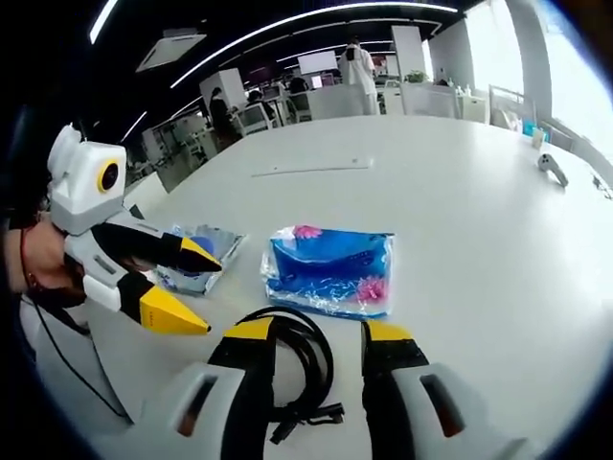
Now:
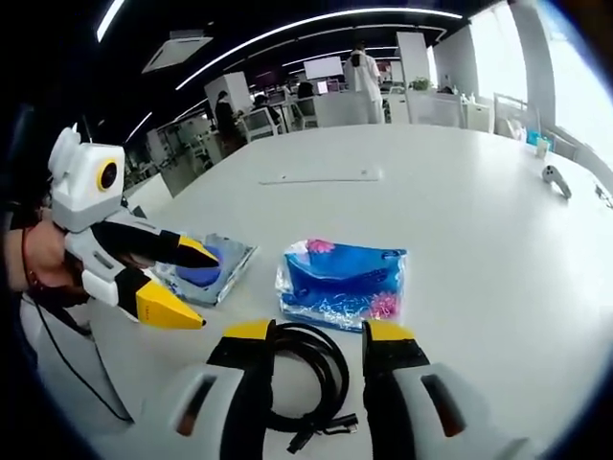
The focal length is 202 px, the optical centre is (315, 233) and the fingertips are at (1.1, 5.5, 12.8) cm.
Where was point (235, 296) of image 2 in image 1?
[223, 285]
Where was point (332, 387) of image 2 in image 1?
[317, 374]
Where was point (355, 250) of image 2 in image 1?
[343, 235]
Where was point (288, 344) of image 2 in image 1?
[275, 330]
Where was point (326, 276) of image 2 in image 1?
[311, 260]
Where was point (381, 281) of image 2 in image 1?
[368, 264]
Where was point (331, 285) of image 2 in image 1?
[317, 269]
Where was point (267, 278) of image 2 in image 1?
[254, 265]
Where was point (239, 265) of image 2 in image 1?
[228, 253]
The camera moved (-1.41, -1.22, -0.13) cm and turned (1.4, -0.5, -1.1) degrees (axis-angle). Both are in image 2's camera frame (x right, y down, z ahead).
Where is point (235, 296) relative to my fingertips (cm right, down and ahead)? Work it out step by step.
Match in image 1: (223, 285)
Lens distortion: too large to triangulate
Depth by eye ≈ 24.2 cm
Right of the camera ≈ -10.6 cm
Down from the camera ≈ 8.2 cm
From the fingertips = (right, down, depth) - fingertips = (-10.6, 8.2, 24.2) - (1.1, 5.5, 12.8) = (-11.7, 2.7, 11.4) cm
Between the fingers? no
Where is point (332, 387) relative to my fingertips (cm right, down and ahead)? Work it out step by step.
Match in image 1: (317, 374)
Lens distortion: too large to triangulate
Depth by eye ≈ 13.5 cm
Right of the camera ≈ 1.5 cm
Down from the camera ≈ 13.1 cm
From the fingertips = (right, down, depth) - fingertips = (1.5, 13.1, 13.5) - (1.1, 5.5, 12.8) = (0.4, 7.6, 0.7) cm
Between the fingers? no
